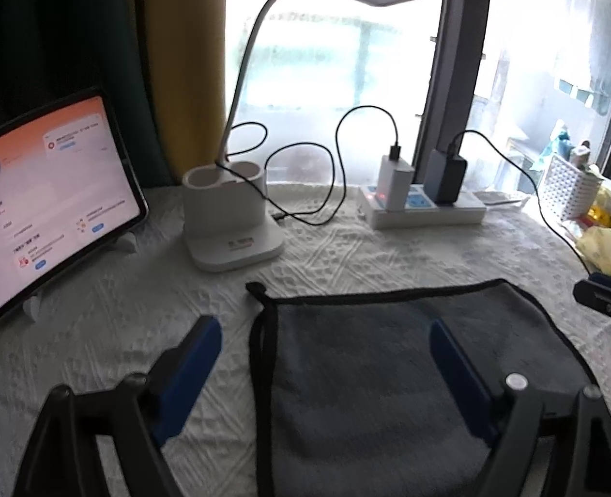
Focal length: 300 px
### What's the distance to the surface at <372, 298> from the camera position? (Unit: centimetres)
About 26.6 centimetres.

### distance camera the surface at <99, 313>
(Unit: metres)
Approximately 0.227 metres.

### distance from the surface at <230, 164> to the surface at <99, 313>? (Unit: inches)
Straight line: 8.3 inches.

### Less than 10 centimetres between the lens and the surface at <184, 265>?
no

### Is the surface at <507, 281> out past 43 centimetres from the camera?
no

